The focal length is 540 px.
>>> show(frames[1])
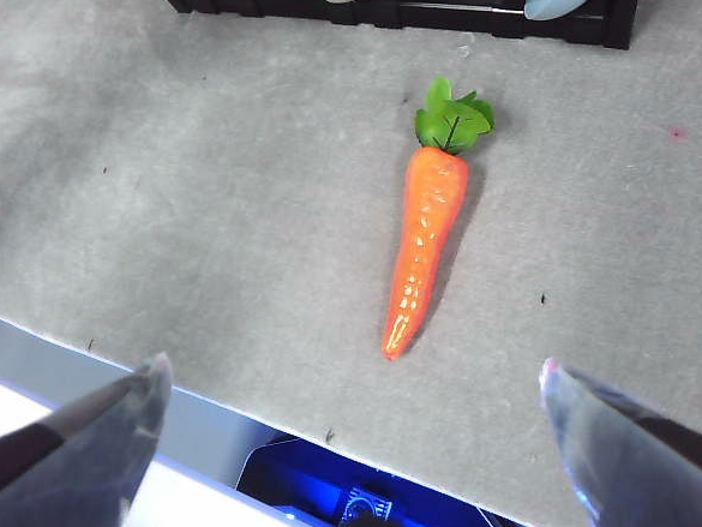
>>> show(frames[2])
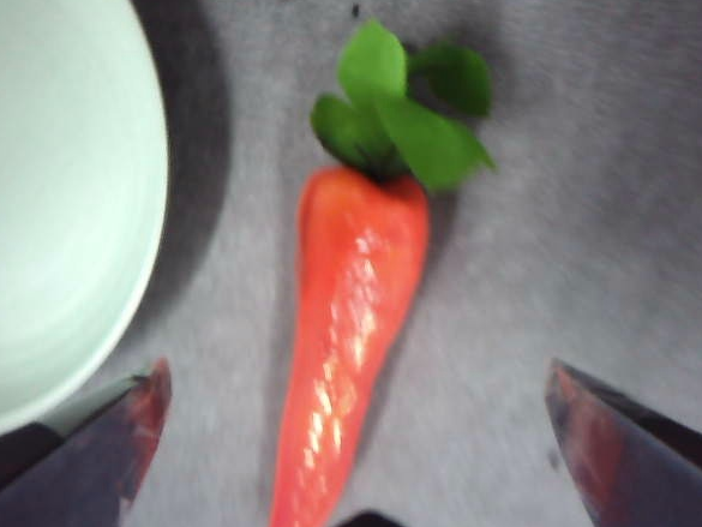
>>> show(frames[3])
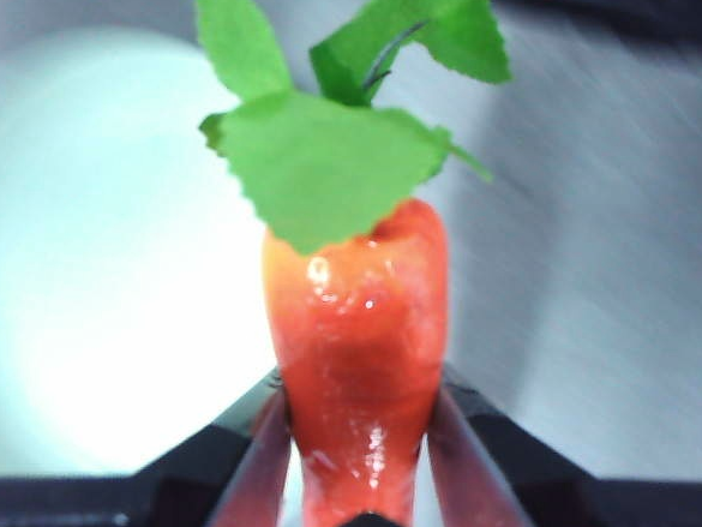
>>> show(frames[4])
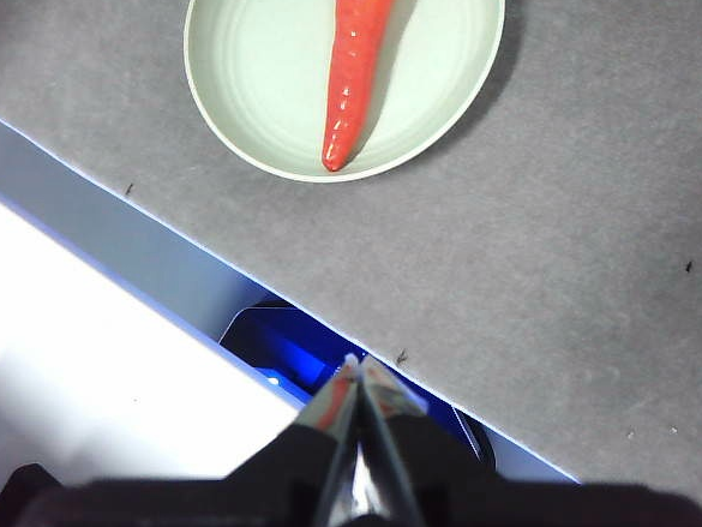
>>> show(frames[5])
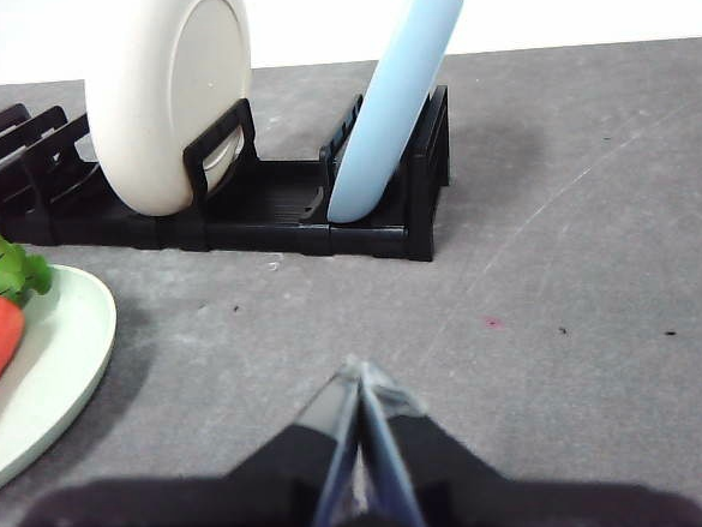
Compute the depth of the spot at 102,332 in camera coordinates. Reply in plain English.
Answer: Somewhere near 0.331 m.
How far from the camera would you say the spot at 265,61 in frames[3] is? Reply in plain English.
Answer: Approximately 0.108 m.
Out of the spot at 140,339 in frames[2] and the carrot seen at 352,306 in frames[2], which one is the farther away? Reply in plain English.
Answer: My answer is the spot at 140,339 in frames[2].
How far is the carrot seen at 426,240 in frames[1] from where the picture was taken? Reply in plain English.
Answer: Close to 0.348 m.
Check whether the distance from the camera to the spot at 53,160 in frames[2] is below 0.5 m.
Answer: yes
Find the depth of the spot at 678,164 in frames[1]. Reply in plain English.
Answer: It's roughly 0.335 m from the lens.
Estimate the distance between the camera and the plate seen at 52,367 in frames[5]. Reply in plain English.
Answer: Somewhere near 0.323 m.
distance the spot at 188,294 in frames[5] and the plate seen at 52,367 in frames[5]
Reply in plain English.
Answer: Approximately 0.090 m.
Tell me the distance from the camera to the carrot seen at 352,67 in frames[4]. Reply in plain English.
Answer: I'd estimate 0.324 m.
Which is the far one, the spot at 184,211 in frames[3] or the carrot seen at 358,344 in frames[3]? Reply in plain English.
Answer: I'd go with the spot at 184,211 in frames[3].
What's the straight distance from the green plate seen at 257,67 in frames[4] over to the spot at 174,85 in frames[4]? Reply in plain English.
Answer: Around 0.063 m, point to point.
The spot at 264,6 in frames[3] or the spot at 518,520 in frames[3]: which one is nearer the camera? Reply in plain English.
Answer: I'd say the spot at 518,520 in frames[3].
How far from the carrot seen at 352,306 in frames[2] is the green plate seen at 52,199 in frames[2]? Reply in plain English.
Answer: Approximately 0.130 m.
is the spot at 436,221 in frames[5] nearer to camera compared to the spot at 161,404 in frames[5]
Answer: no
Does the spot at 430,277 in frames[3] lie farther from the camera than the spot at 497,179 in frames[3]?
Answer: no
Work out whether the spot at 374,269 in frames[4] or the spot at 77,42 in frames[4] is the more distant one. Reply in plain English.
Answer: The spot at 77,42 in frames[4] is the farther one.
